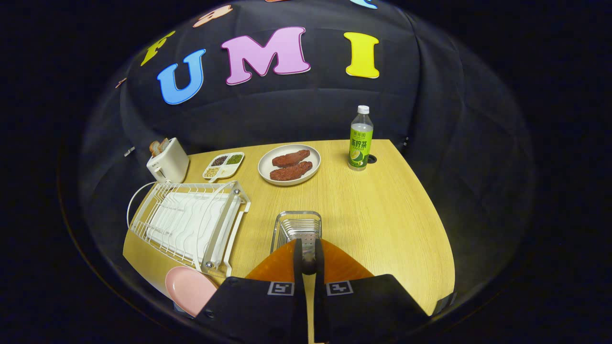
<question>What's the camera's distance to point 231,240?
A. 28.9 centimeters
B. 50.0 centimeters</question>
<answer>A</answer>
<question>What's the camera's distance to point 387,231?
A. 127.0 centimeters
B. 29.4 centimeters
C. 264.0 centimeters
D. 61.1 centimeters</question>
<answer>B</answer>
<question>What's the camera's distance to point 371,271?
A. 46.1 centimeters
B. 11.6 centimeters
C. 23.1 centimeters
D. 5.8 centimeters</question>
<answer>C</answer>
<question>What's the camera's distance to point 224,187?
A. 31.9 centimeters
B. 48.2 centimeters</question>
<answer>A</answer>
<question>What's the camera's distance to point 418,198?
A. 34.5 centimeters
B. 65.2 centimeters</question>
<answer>A</answer>
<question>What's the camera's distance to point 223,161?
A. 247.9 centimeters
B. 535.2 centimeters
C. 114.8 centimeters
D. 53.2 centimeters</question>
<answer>D</answer>
